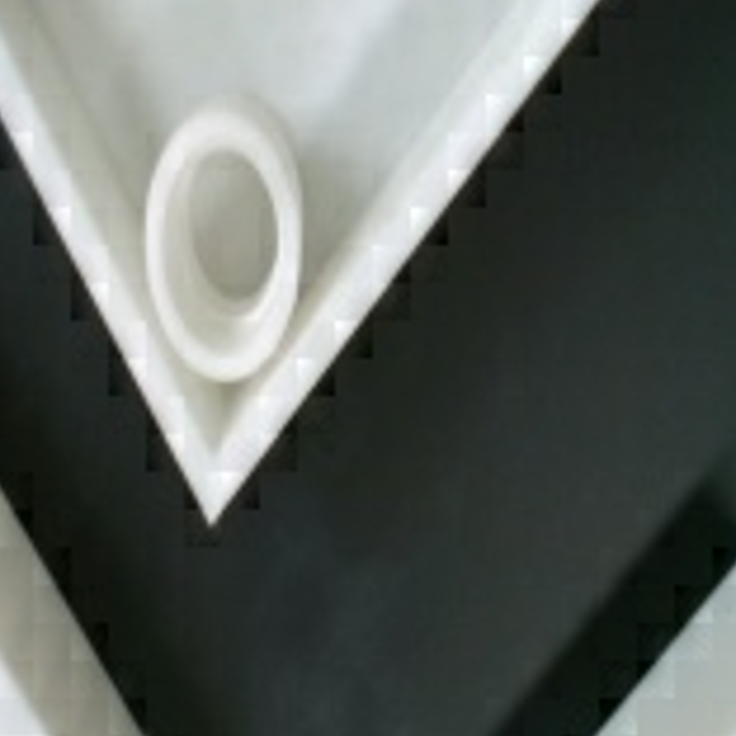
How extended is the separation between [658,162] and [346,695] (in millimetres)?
113

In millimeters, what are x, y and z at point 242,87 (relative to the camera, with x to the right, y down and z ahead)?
(-30, -37, 178)

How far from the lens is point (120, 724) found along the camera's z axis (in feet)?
0.640

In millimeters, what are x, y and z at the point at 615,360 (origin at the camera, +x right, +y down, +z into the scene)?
(64, -1, 197)

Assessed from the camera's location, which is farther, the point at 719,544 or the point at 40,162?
the point at 719,544

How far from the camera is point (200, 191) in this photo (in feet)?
0.589

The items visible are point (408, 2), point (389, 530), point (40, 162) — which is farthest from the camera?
point (389, 530)

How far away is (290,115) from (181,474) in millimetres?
59

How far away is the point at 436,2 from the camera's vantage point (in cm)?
17.9

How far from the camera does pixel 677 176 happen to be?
0.191 m

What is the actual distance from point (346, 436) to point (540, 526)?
0.054 metres

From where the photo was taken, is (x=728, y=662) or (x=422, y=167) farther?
(x=728, y=662)

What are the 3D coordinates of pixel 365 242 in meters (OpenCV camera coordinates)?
(-0.001, -0.015, 0.165)

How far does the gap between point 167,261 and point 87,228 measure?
0.055ft

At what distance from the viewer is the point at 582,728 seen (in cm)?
21.1

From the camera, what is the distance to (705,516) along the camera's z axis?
0.205m

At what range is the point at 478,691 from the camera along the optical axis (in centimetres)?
20.7

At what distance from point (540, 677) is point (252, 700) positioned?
80 mm

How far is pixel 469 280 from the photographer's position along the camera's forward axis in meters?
0.191

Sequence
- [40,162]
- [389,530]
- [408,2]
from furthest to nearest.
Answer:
[389,530]
[408,2]
[40,162]

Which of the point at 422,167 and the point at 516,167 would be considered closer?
the point at 422,167

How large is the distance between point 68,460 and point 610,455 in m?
0.142

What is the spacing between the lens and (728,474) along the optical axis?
204 millimetres
